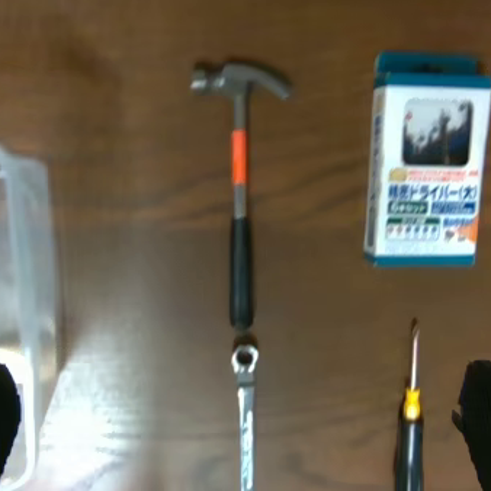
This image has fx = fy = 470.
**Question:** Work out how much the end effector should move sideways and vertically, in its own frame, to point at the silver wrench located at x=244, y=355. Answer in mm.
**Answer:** It's 10 mm to the right and 162 mm down.

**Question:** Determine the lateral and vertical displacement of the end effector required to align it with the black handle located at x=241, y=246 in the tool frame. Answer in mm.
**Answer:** To center the black handle located at x=241, y=246 on the tool axis, the gripper moves 7 mm to the right and 79 mm down.

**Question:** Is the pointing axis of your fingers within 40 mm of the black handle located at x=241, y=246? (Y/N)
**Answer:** N

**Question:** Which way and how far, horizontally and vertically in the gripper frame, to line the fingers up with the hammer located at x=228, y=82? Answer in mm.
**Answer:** The sideways and vertical offset from the gripper's axis to the hammer located at x=228, y=82 is 2 mm to the left and 28 mm up.

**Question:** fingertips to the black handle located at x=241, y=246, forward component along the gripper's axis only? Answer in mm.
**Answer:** 226 mm ahead.

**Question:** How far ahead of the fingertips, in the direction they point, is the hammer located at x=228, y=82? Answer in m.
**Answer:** About 0.258 m, forward only.

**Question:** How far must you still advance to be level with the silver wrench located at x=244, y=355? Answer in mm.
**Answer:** Approx. 209 mm.

